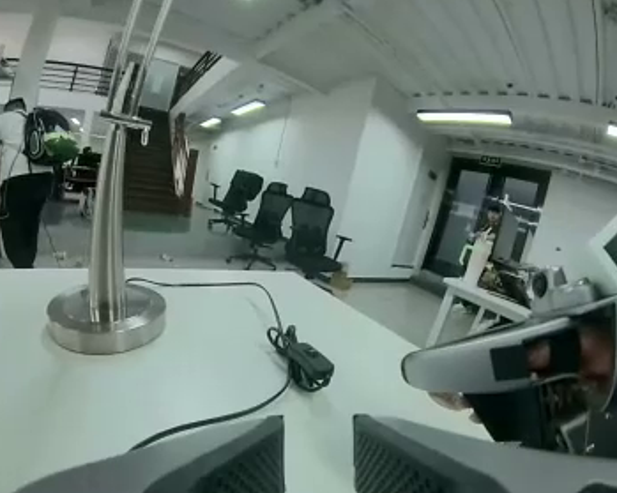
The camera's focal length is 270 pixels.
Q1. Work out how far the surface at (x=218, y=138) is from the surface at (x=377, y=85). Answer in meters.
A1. 4.560 meters

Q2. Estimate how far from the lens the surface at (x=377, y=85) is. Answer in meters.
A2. 3.217 meters

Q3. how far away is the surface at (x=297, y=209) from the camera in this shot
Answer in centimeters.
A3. 285.5 centimeters

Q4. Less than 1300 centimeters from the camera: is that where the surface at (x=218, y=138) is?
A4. Yes

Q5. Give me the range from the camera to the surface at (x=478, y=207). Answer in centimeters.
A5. 432.8 centimeters

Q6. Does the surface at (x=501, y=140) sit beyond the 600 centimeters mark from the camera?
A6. No

